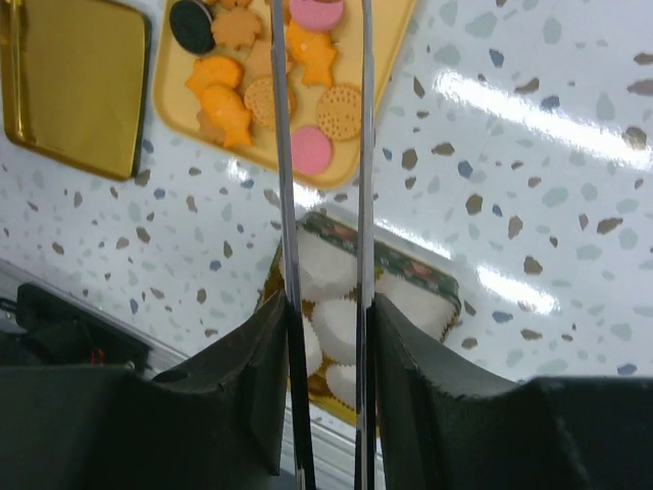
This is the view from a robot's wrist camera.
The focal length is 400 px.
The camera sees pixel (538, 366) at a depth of 0.390 m.
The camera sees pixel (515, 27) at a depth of 0.314 m.
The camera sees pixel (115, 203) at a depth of 0.462 m.
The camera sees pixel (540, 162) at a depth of 0.338 m.
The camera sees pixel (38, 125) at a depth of 0.455 m.
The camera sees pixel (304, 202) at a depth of 0.402 m.
